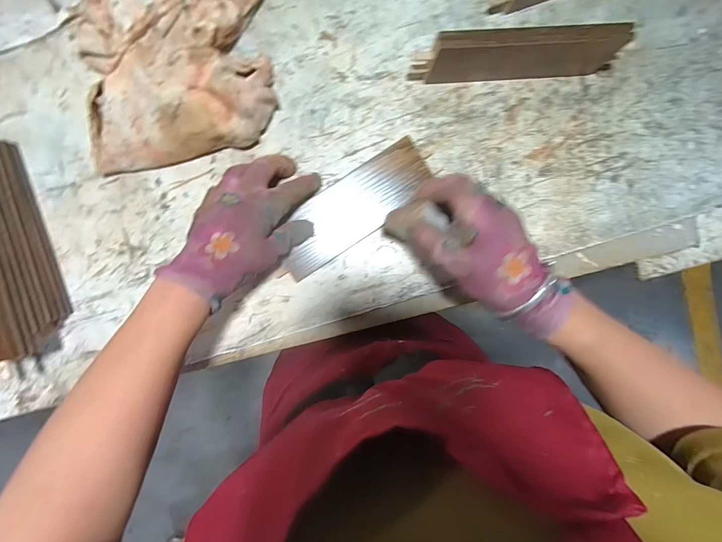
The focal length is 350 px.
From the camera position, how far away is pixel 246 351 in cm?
39.0

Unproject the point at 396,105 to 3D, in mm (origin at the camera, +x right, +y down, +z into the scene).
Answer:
(38, -179, 379)

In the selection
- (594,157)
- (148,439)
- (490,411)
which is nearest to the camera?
(490,411)

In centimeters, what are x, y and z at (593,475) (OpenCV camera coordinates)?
(10.3, 9.1, 15.5)

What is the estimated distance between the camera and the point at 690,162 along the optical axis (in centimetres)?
40.1

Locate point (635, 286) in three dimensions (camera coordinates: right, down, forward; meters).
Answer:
(0.824, 0.048, 1.049)

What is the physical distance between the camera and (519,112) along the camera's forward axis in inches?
15.23

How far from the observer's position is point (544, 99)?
38.8 cm

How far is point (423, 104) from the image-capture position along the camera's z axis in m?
0.379

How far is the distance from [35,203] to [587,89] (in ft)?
2.002

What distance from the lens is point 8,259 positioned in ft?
1.071

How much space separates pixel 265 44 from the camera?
0.372 m

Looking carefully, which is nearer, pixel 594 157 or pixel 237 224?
pixel 237 224

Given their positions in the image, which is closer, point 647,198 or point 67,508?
point 67,508

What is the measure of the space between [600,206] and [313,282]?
13.23 inches

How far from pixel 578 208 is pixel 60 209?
569mm

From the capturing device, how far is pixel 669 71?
39.6 centimetres

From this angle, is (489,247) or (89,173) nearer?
(489,247)

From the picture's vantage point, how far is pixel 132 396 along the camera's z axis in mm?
242

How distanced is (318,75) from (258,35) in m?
0.075

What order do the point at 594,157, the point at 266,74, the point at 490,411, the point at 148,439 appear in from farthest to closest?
the point at 594,157 > the point at 266,74 > the point at 148,439 > the point at 490,411

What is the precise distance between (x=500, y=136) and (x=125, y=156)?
1.286 ft

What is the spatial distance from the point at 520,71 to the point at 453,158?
112 millimetres
